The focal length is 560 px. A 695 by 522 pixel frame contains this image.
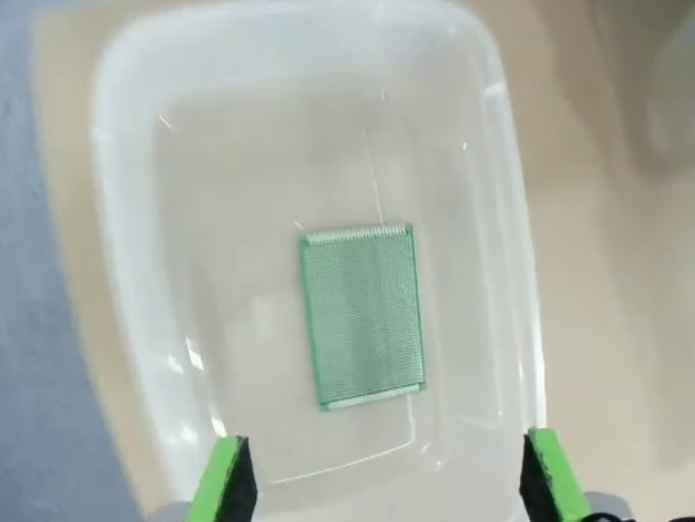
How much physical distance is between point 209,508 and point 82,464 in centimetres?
126.8

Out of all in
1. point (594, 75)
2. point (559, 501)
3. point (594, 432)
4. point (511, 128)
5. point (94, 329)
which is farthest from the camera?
point (594, 432)

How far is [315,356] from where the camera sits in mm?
364

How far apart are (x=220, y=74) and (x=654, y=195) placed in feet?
1.24

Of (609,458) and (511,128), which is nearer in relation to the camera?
(511,128)

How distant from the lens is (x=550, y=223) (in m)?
0.41

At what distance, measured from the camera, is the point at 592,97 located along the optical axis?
1.351ft

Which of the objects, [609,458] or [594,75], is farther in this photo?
[609,458]

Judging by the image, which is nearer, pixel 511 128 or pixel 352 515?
pixel 511 128

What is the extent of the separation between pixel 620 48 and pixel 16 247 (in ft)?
3.85

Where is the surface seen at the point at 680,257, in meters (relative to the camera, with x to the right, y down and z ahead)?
(0.313, -0.005, 0.456)

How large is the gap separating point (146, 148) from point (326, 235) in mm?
127

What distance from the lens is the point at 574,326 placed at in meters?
0.42

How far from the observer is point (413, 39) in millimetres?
279

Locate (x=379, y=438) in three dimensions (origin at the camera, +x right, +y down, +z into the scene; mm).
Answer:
(22, 127, 383)

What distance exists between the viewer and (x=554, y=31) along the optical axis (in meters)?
0.40

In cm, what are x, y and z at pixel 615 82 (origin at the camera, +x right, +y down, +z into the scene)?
(22.7, -15.5, 41.8)

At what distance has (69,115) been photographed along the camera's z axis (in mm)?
314

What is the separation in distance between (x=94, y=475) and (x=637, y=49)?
1327 millimetres

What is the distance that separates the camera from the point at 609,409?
0.44 metres

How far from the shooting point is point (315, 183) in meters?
0.36

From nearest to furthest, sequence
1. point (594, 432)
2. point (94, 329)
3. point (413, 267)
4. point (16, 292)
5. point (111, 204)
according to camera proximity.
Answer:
point (111, 204)
point (94, 329)
point (413, 267)
point (594, 432)
point (16, 292)

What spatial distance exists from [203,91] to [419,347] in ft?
0.74
